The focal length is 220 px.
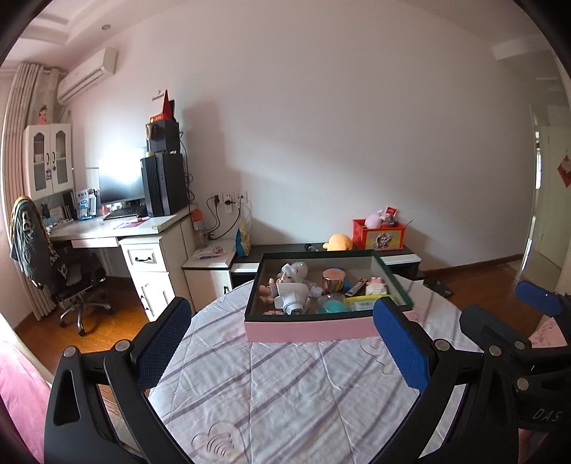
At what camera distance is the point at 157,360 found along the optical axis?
2.73 inches

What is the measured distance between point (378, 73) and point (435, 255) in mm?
1547

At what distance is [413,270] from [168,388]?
4.591 ft

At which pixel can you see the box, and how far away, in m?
(310,329), 0.316 m

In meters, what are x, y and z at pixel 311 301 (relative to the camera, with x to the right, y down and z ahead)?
(0.061, 0.130, 0.414)

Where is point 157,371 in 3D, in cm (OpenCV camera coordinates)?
(-5.1, 5.7, 6.8)

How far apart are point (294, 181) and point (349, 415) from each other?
135.1cm

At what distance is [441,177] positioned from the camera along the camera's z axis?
4.476ft

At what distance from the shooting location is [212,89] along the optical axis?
1.222 metres

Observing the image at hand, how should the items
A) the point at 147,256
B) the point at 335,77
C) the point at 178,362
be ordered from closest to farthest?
1. the point at 178,362
2. the point at 147,256
3. the point at 335,77

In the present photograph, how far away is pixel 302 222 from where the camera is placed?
4.902ft

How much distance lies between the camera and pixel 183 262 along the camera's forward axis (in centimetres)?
122.2

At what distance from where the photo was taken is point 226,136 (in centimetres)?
132.3

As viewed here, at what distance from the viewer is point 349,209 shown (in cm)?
146.1

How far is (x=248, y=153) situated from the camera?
1.359 metres

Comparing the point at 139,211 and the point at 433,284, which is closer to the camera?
the point at 139,211

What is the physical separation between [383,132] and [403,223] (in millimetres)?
686

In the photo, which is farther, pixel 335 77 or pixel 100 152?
pixel 100 152
